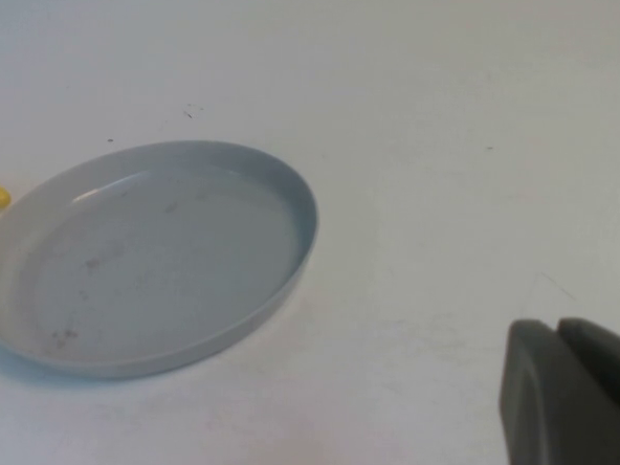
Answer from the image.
How far are the white table @ column 451, row 103 and the grey plate @ column 306, row 211 from each other?
Roughly 17.9cm

What depth would a depth sensor at the camera report for the white table @ column 451, row 103?
Roughly 48.4cm

What's the camera depth reading for the spot at column 497, row 406?
Roughly 27.0cm

Is the spot at column 126, row 269 nearer than 69cm to the camera or not?
Yes

Say the depth of the grey plate @ column 306, row 211.
Roughly 37.0cm

